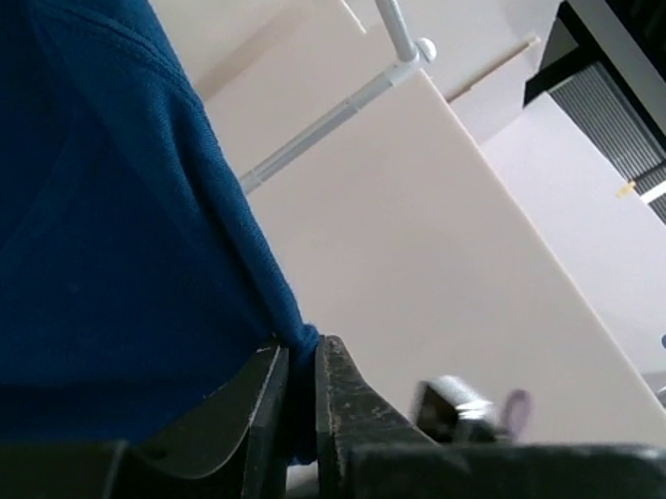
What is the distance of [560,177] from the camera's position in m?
2.011

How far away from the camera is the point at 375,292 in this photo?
2.713 ft

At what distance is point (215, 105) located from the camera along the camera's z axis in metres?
0.920

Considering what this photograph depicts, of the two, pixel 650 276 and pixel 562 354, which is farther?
pixel 650 276

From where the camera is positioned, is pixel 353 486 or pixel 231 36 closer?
pixel 353 486

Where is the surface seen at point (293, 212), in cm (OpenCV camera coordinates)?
(-6.0, -5.5, 87.2)

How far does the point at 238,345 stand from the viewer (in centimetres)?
15.0

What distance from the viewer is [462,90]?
5.288 ft

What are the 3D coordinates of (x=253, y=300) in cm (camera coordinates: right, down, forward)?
(-2.0, 1.3, 14.5)

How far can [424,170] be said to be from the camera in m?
0.825

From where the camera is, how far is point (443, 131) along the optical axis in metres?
0.821

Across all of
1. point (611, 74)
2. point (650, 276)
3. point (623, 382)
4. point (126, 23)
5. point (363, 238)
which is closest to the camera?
point (126, 23)

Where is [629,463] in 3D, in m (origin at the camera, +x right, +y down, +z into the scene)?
(0.017, 0.013, 0.033)

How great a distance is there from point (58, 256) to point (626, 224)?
206.6 cm

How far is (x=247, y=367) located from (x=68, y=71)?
92mm

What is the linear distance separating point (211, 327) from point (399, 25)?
1.717 ft

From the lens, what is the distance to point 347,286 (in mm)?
838

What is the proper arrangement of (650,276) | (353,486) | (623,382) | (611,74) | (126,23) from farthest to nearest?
(611,74) → (650,276) → (623,382) → (126,23) → (353,486)

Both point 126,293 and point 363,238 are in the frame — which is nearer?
point 126,293

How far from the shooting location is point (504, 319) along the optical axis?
2.546ft

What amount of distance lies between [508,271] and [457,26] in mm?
691

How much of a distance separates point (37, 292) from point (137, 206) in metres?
0.039

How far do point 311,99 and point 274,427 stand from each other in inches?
32.51
